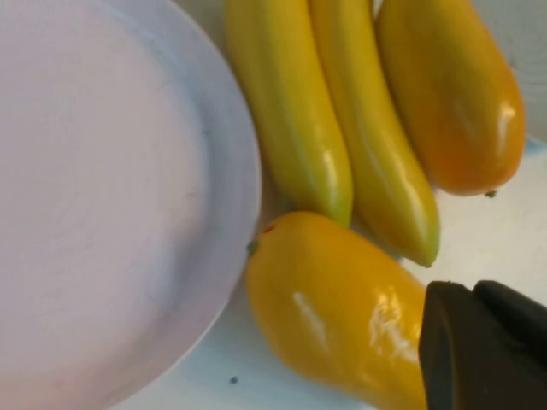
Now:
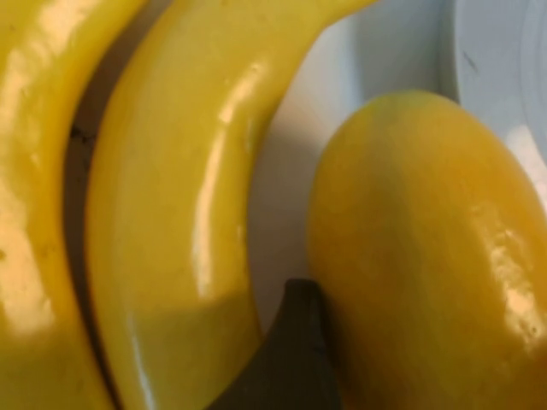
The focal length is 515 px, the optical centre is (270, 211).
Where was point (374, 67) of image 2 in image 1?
out of view
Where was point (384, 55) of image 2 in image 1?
out of view
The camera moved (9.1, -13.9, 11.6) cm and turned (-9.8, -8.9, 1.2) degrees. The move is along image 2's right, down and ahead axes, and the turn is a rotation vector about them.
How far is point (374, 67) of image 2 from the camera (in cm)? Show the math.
Same point in image 1: out of view, so can't triangulate
Depth ~ 15.0 cm
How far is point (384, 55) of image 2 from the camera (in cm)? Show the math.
Same point in image 1: out of view, so can't triangulate
Depth ~ 15.0 cm
